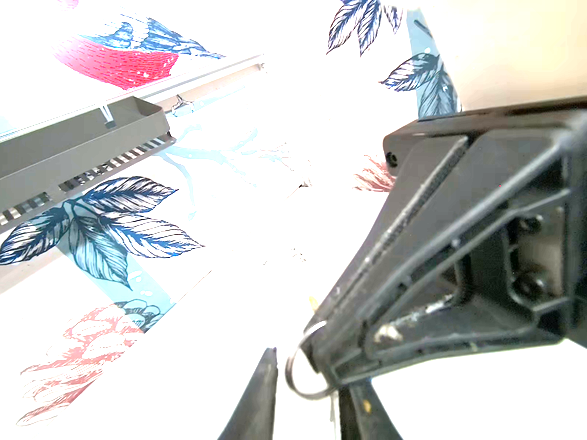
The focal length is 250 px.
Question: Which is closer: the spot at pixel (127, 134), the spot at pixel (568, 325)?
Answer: The spot at pixel (568, 325), it seems.

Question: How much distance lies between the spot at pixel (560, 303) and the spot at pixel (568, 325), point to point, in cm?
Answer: The distance is about 1.2 centimetres.

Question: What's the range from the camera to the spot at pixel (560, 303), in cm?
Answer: It's about 6.9 centimetres away.

